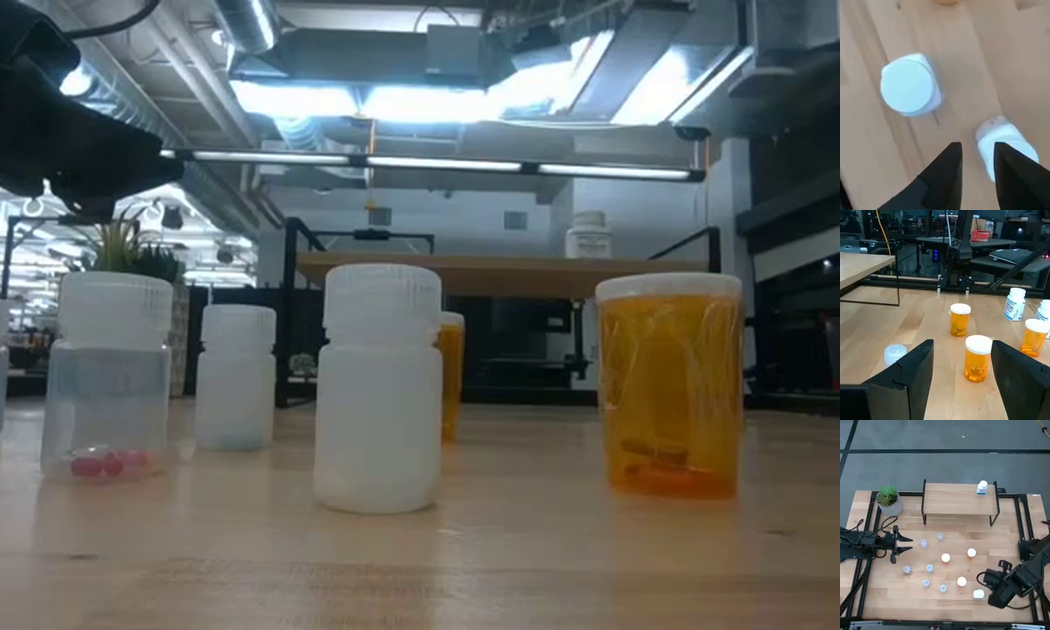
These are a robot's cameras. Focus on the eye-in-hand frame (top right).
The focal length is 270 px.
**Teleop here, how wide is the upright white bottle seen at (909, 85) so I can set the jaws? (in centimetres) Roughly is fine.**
4

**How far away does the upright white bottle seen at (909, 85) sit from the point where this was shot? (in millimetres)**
196

